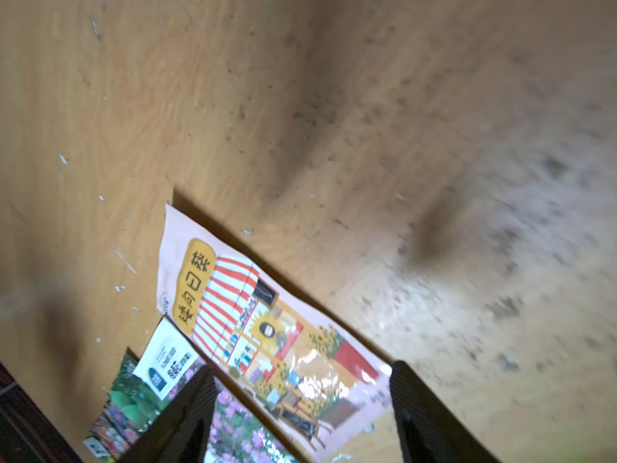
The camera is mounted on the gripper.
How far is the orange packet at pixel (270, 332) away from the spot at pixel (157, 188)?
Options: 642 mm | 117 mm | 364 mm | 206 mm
117 mm
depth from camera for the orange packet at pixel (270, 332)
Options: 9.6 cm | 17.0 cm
17.0 cm
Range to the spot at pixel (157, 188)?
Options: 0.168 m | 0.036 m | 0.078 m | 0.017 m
0.168 m
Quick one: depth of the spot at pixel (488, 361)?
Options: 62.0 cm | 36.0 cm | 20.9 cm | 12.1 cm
12.1 cm
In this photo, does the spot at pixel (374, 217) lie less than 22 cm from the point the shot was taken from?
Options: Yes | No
Yes
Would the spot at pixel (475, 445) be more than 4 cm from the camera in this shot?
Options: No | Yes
Yes
